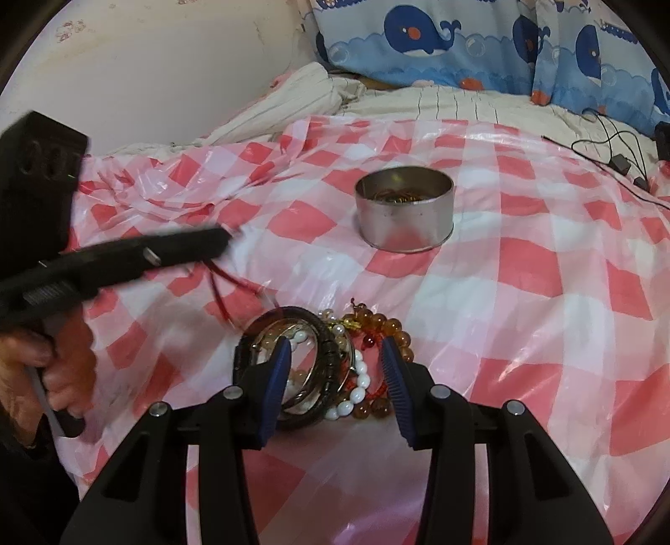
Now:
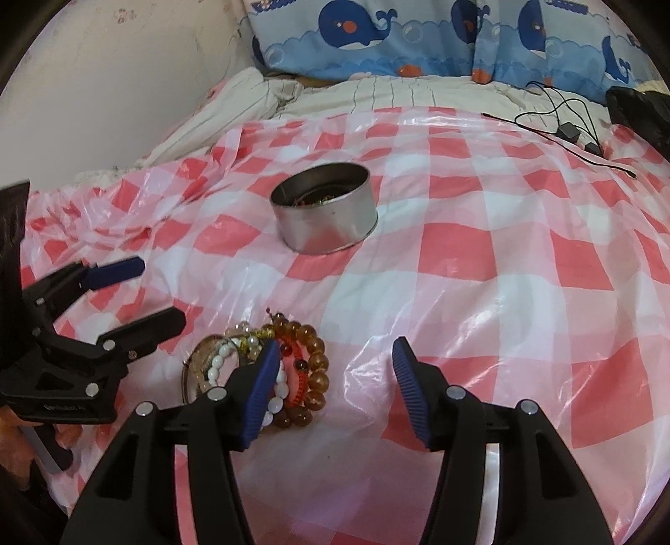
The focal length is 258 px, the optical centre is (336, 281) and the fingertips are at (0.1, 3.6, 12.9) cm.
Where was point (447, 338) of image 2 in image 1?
[521, 344]
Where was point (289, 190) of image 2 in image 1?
[369, 186]
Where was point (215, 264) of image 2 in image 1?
[290, 248]
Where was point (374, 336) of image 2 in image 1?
[457, 336]
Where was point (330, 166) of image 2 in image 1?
[411, 169]
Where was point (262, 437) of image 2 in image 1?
[338, 427]
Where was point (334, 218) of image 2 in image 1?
[420, 219]
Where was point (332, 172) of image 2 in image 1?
[412, 174]
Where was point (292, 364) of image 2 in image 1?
[375, 355]
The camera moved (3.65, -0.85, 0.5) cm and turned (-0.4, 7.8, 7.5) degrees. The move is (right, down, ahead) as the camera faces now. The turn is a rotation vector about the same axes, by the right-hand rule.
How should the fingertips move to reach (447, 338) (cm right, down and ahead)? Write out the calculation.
Match in image 1: (521, 344)
Lens distortion: too large to triangulate
Estimated depth ≈ 13.6 cm
Right of the camera ≈ 6.4 cm
Down from the camera ≈ 3.3 cm
Offset = (right, down, depth) − fingertips = (6.4, 3.3, 13.6) − (0.1, 3.6, 12.9) = (6.3, -0.3, 0.7) cm
Between the fingers? no
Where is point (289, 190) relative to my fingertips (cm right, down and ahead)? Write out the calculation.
Match in image 1: (369, 186)
Lens distortion: too large to triangulate
Estimated depth ≈ 25.9 cm
Right of the camera ≈ -5.0 cm
Down from the camera ≈ -9.6 cm
Offset = (right, down, depth) − fingertips = (-5.0, -9.6, 25.9) − (0.1, 3.6, 12.9) = (-5.1, -13.2, 13.0) cm
Between the fingers? no
